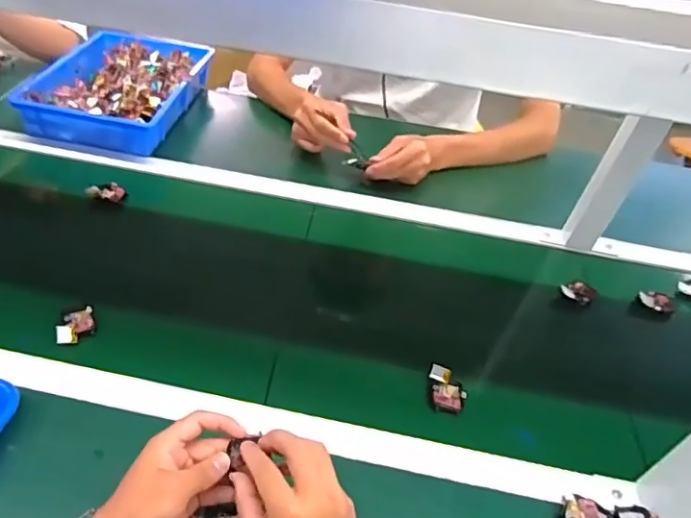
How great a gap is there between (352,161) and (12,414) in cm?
60.9

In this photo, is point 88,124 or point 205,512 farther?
point 88,124

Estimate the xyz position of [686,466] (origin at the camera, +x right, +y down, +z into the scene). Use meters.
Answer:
(0.304, 0.191, 0.534)

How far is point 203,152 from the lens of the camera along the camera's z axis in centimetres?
110.6

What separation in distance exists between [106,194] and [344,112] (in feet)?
1.288

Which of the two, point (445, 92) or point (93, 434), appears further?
point (445, 92)

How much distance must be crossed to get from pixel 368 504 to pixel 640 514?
255 mm

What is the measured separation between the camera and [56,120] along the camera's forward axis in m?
0.876

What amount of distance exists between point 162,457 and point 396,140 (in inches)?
25.86

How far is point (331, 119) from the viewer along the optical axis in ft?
3.014

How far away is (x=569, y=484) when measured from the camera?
567 millimetres

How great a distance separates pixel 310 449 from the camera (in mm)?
414

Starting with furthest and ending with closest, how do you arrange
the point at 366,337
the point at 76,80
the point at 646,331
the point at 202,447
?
the point at 366,337
the point at 76,80
the point at 646,331
the point at 202,447

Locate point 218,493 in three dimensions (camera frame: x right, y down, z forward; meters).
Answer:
(-0.108, 0.201, 0.448)

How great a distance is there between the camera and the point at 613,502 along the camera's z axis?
557mm

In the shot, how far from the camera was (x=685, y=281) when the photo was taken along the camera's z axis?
86.7 centimetres

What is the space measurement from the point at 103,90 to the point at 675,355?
0.943m

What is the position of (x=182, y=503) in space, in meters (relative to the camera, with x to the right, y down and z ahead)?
(-0.127, 0.191, 0.405)

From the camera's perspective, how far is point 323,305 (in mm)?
1398

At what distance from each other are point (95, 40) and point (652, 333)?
1073 mm

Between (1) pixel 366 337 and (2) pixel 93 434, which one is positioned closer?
(2) pixel 93 434

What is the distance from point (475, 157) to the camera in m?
1.007

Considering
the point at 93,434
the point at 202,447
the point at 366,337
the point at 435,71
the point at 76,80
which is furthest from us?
the point at 366,337
